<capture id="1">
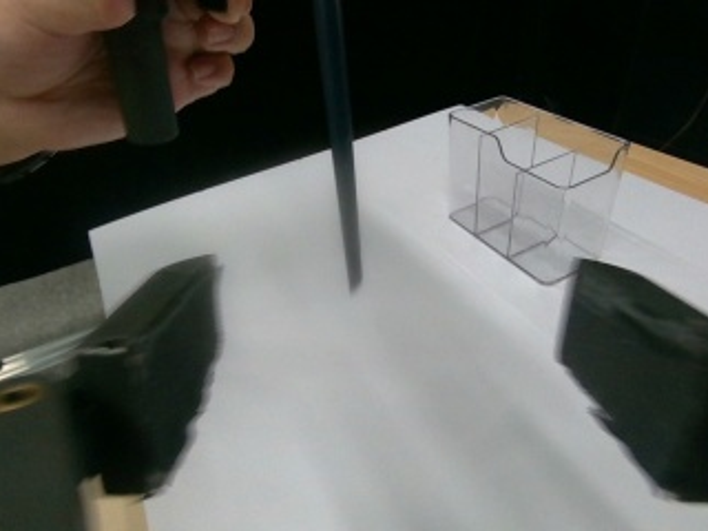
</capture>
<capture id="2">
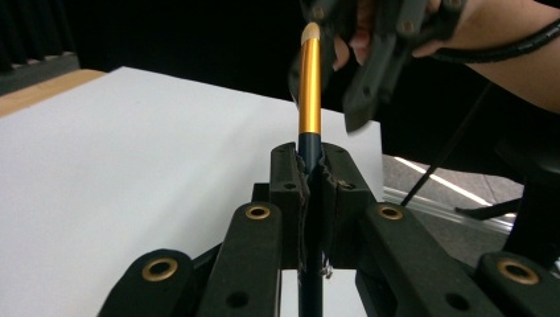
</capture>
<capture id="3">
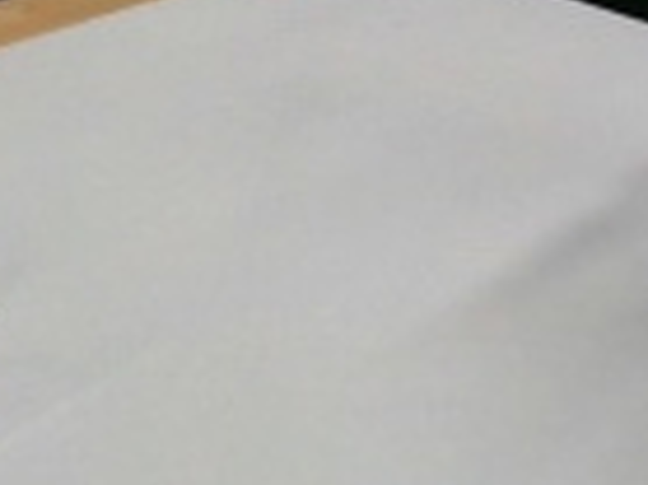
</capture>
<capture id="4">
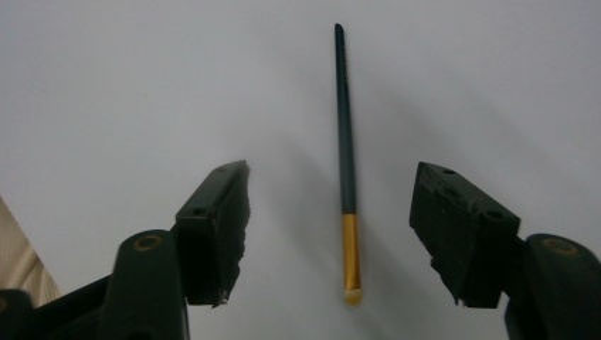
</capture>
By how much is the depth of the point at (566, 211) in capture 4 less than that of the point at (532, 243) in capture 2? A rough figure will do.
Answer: 0.23 m
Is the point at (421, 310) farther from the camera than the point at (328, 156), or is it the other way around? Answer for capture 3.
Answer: the point at (328, 156)
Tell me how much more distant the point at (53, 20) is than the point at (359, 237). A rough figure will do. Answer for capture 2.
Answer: roughly 1.89 m
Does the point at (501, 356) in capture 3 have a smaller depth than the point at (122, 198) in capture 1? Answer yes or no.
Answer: yes
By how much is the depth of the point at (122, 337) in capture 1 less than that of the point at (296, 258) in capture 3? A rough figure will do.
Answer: 0.31 m
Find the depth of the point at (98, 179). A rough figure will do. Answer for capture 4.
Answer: roughly 0.17 m
